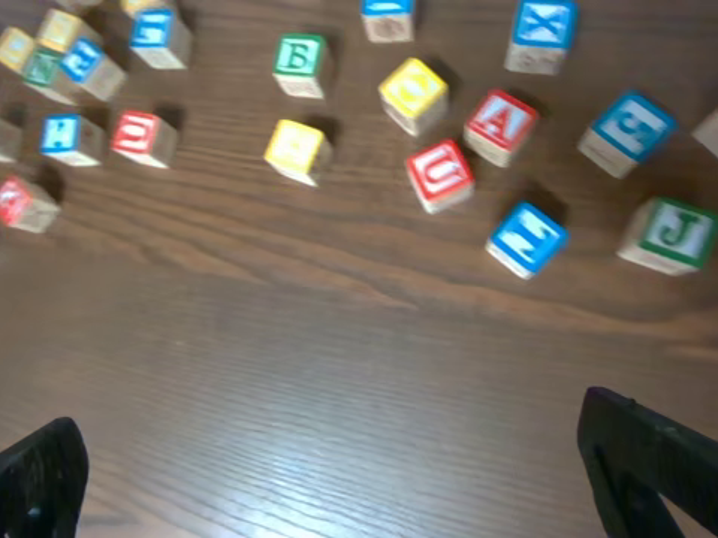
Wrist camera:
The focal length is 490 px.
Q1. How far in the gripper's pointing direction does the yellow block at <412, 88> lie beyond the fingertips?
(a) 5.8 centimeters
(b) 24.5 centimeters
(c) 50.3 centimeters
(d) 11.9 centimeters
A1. b

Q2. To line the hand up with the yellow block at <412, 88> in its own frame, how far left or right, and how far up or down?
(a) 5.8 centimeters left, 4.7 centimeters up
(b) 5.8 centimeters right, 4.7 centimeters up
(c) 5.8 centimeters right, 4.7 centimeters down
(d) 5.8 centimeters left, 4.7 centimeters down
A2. b

